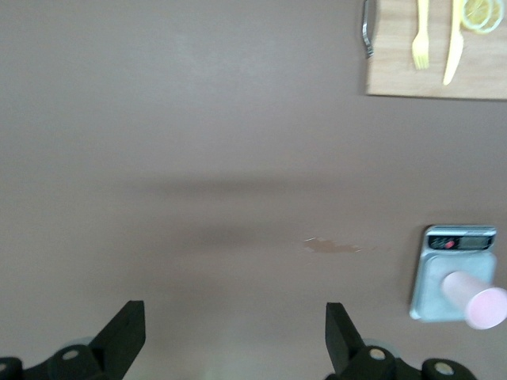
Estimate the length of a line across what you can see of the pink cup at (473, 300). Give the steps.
Physical size ≈ 7.0 cm
Endpoints: (466, 319), (482, 282)
Size in pixels = √((482 - 466)² + (319 - 282)²) = 40 px
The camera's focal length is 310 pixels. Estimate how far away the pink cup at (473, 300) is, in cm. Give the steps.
Distance from the camera = focal length × physical size / size in pixels = 310 × 7.0 / 40 = 54.2 cm
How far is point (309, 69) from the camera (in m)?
0.509
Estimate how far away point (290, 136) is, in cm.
53.4
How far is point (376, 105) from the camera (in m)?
0.534
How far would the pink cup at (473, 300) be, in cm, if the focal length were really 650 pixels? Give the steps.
Distance from the camera = focal length × physical size / size in pixels = 650 × 7.0 / 40 = 113.8 cm
